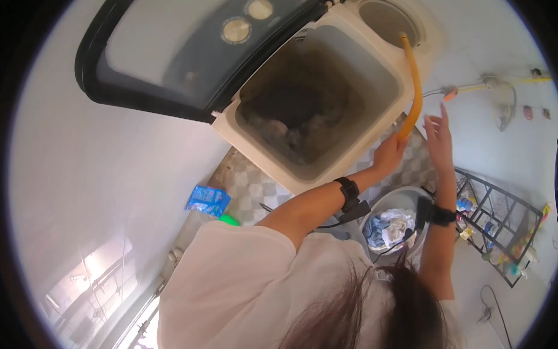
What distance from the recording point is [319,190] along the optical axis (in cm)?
34.5

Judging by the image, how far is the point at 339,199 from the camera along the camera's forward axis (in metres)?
0.343

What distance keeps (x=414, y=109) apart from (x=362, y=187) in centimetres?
22.9

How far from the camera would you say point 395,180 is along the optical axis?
125.8cm

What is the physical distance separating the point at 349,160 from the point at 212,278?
0.417 meters

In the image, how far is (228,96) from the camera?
416mm

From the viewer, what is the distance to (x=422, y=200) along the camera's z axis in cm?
30.0

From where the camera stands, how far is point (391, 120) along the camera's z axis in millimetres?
421

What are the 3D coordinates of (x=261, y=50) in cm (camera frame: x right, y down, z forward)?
(-4.7, -30.1, 37.5)

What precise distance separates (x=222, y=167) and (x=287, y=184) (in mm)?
1025

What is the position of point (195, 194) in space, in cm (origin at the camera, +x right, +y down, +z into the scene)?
(-60.5, 13.7, 123.7)

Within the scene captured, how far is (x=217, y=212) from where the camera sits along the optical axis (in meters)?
1.463

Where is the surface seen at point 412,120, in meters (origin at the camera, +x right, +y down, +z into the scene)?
(0.307, -0.130, 0.332)

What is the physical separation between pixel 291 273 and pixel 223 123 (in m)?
0.376

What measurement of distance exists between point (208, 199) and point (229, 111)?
1.026 meters

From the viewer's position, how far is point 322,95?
80.0 centimetres

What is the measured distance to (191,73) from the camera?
34.7cm
